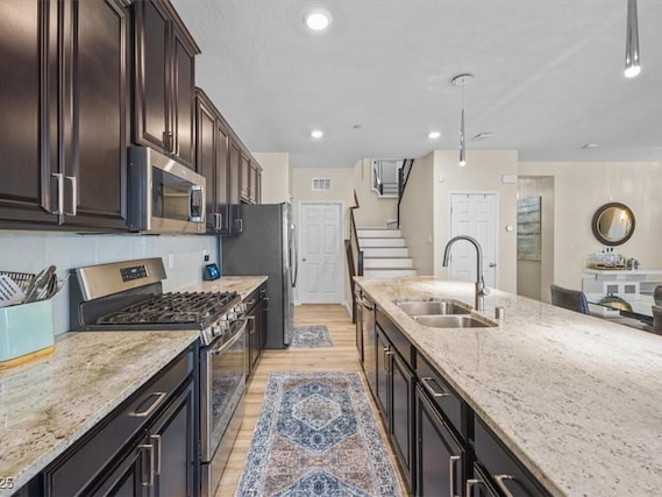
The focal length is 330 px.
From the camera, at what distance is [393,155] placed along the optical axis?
5710 mm

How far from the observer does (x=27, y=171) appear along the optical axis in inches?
35.7

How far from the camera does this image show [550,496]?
0.67 meters

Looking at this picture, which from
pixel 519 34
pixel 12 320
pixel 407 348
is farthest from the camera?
pixel 519 34

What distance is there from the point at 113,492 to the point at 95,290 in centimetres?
104

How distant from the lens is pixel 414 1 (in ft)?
6.56

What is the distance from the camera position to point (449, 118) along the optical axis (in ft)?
13.0

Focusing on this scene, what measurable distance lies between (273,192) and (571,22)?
4.15 meters

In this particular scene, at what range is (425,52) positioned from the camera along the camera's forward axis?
257 centimetres

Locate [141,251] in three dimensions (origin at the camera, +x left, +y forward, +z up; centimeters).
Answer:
(131, 220, -2)

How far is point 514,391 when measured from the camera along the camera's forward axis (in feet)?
3.07

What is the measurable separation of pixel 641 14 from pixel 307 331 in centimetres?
442

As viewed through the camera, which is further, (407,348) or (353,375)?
(353,375)

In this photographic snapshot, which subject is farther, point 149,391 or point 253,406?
point 253,406

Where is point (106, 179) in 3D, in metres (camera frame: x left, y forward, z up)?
(0.90, 1.28, 0.28)

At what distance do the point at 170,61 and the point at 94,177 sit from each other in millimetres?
955

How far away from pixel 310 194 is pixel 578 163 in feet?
16.9

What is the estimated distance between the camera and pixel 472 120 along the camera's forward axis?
4.04 meters

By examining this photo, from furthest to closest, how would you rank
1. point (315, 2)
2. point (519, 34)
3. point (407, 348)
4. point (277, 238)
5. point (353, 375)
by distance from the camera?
1. point (277, 238)
2. point (353, 375)
3. point (519, 34)
4. point (315, 2)
5. point (407, 348)

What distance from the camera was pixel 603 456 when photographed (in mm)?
651

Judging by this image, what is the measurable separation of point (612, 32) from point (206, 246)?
12.6 feet

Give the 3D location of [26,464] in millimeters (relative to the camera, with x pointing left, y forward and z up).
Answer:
(590, 610, -419)

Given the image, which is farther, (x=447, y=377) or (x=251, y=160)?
(x=251, y=160)
